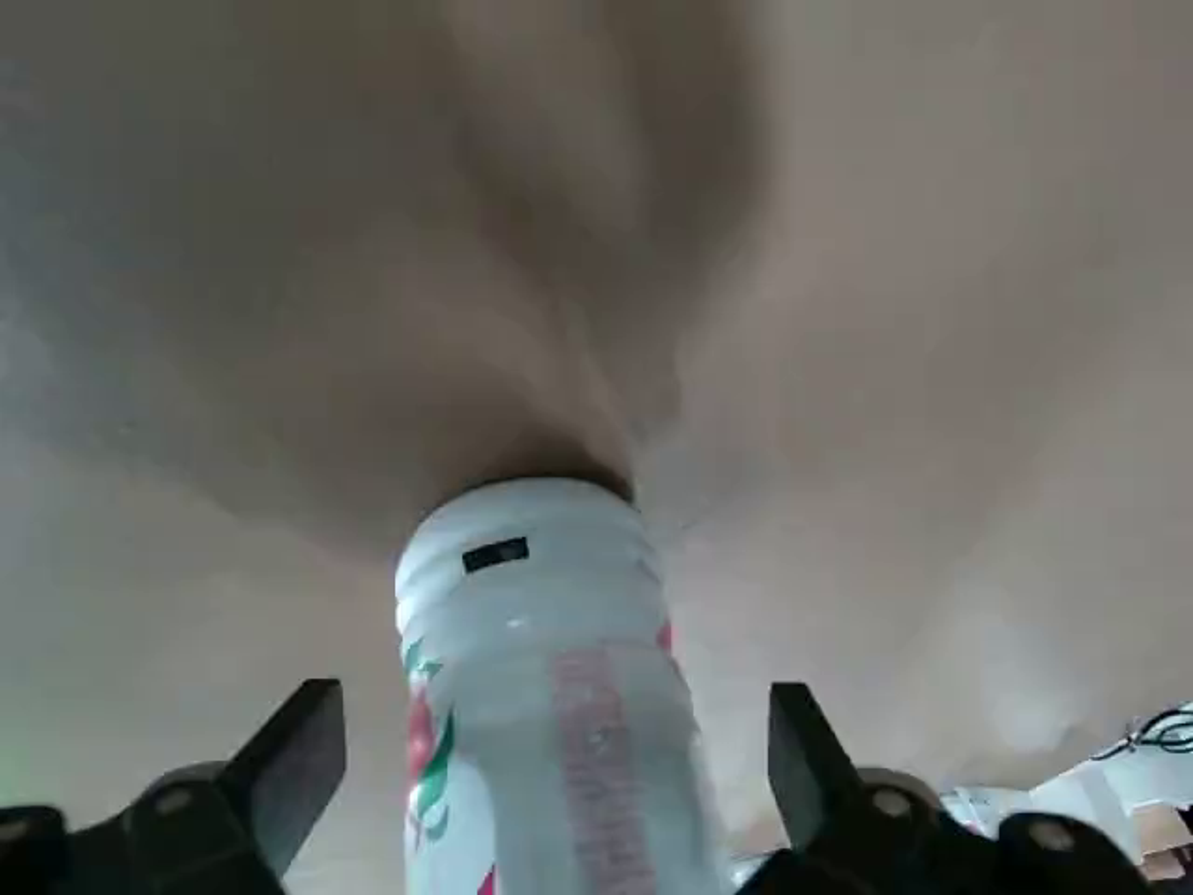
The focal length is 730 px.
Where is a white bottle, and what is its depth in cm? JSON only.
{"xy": [556, 774], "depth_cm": 12.6}
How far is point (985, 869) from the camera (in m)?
0.09
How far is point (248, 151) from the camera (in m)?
0.10
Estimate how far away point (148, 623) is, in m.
0.18
